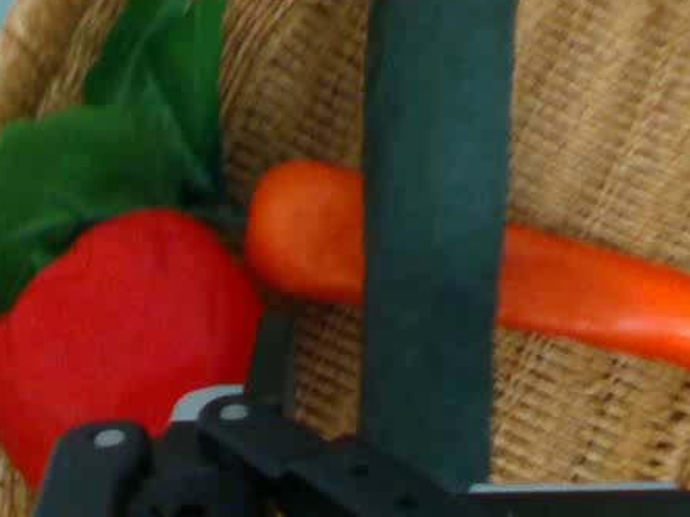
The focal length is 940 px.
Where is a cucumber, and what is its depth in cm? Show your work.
Position in the image: (447, 138)
Edges: (363, 164), (508, 172)
Apparent span = √((508 - 363)² + (172 - 164)²) = 145 px
Physical span ≈ 3.6 cm
Distance from the camera = focal length × physical span / apparent span = 940 × 3.6 / 145 = 23.3 cm
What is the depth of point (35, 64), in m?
0.258
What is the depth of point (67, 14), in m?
0.264
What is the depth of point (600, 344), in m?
0.271
